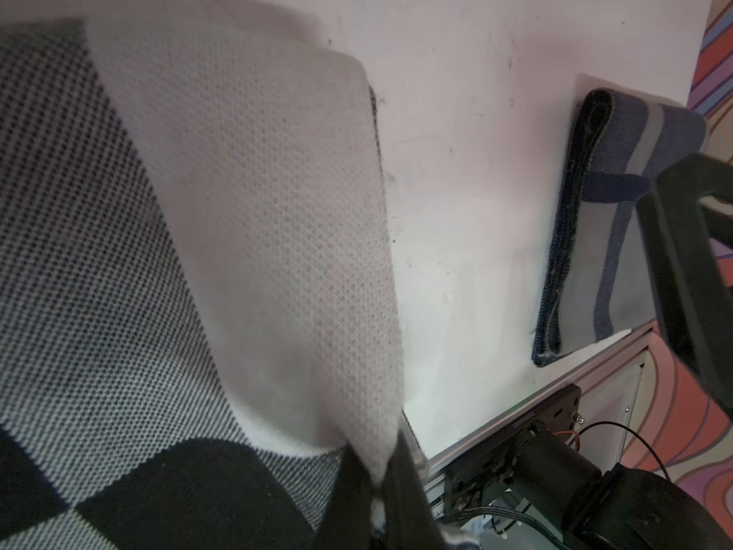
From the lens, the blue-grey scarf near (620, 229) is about 26.9 cm away.
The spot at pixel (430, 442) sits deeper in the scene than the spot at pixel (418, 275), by 5.3 cm.
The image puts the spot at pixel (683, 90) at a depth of 30.6 cm.
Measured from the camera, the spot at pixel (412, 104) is 16.1 cm away.
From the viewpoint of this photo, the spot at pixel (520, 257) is 24.2 cm away.
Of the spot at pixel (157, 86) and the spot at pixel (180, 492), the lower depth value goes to the spot at pixel (157, 86).
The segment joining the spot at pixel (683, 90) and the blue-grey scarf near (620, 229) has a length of 17.8 cm.
